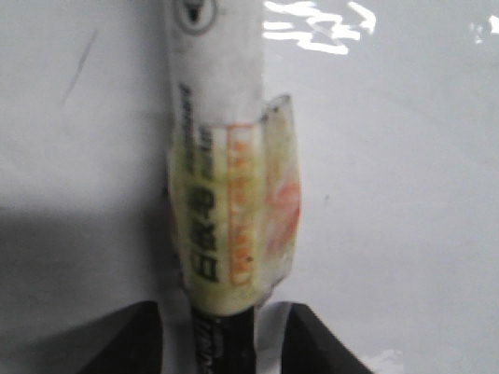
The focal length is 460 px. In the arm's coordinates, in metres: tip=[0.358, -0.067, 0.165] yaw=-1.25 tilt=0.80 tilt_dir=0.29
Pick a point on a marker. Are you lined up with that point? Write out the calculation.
Marker: pixel (233, 172)
Going straight down, the gripper lands at: (222, 336)
Error right in the image ≈ -0.002 m
Error up in the image ≈ 0.017 m
Image right, in the arm's axes = (cos(yaw), sin(yaw)) = (cos(-1.25), sin(-1.25)) = (0.315, -0.949)
Image up, in the arm's axes = (-sin(yaw), cos(yaw)) = (0.949, 0.315)
Move = error right * image right + error up * image up = -0.002 * (0.315, -0.949) + 0.017 * (0.949, 0.315) = (0.016, 0.007) m
Goal = tip + move = (0.358, -0.067) + (0.016, 0.007) = (0.374, -0.060) m
Distance to move = sqrt(0.016^2 + 0.007^2) = 0.017 m
Lined up (within 0.02 m)? 0.017 < 0.02, so yes
